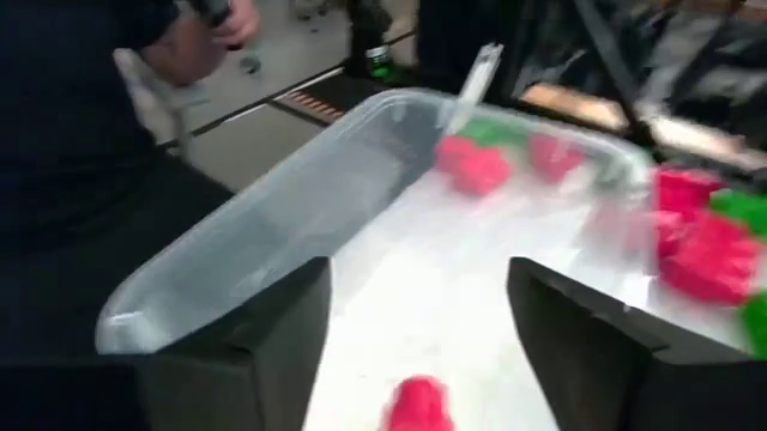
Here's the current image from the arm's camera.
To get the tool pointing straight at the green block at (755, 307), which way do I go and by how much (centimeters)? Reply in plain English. Correction is 29.2 cm right and 12.2 cm down.
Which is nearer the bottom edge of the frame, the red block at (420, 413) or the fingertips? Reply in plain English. The red block at (420, 413) is nearer the bottom of the frame than the fingertips.
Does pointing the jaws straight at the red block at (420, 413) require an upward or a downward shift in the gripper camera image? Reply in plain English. The gripper should go down.
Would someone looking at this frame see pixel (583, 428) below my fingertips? Yes.
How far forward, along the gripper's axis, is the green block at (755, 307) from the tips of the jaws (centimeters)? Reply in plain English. Estimated 16.9 cm.
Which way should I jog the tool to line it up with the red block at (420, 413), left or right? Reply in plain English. Right, judging by the image.
